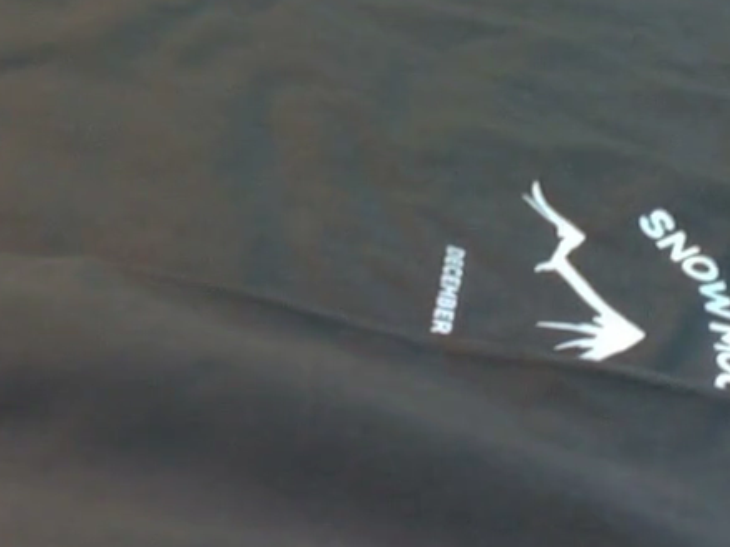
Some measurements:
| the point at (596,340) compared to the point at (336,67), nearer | The point at (596,340). |
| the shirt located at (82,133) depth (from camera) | 0.362 m. |
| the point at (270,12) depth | 0.415 m. |
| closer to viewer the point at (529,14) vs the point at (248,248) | The point at (248,248). |
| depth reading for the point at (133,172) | 0.356 m. |
